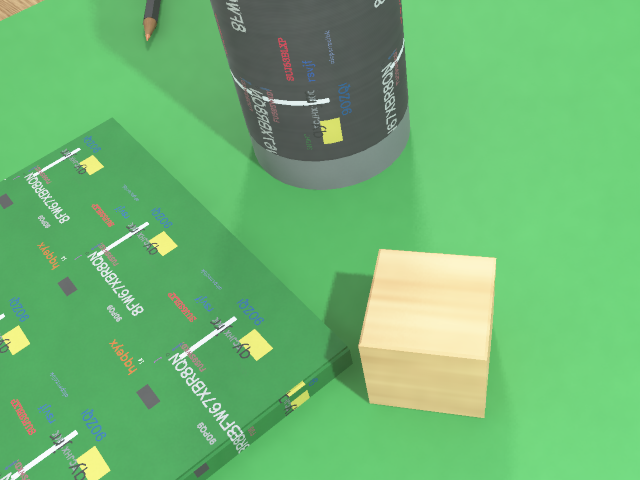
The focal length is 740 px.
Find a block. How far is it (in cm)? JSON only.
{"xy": [429, 331], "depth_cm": 19.4}
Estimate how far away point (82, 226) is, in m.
0.272
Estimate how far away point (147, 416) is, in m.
0.217
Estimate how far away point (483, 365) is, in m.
0.189
